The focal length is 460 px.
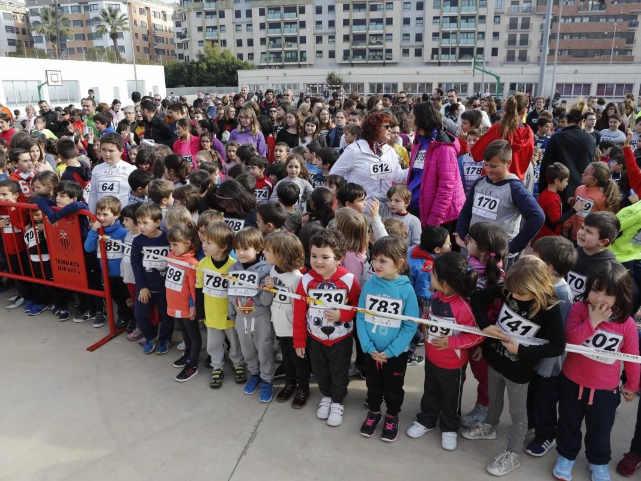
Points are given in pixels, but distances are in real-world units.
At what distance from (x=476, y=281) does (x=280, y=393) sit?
6.17 ft

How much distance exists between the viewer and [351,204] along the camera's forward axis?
4174mm

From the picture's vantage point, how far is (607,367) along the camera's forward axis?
2749 mm

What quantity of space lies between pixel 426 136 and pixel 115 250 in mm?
3425

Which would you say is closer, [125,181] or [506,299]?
[506,299]

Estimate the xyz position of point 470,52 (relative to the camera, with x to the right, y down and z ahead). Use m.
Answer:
(22.63, -28.37, 68.56)

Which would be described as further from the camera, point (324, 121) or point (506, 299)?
point (324, 121)

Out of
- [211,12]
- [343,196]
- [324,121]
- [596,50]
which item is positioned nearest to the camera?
[343,196]

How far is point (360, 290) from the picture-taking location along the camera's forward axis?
3486mm

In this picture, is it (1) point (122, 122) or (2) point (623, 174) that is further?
(1) point (122, 122)

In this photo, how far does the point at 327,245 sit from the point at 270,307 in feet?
2.99

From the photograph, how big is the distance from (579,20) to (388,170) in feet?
254

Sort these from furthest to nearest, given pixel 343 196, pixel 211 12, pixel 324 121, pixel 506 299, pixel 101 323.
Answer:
pixel 211 12 > pixel 324 121 > pixel 101 323 > pixel 343 196 > pixel 506 299

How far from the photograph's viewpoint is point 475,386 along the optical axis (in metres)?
3.82

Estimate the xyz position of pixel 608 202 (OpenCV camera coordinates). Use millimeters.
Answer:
(2869, -379, 4518)

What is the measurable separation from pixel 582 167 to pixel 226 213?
175 inches

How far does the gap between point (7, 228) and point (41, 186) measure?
818 mm

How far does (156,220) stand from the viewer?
166 inches

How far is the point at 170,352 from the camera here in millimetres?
4559

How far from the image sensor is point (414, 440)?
3271 mm

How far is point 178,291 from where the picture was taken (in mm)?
4074

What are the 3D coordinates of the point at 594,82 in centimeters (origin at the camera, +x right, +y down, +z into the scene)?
(3110, -1796, 5157)

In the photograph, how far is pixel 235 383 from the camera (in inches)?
158
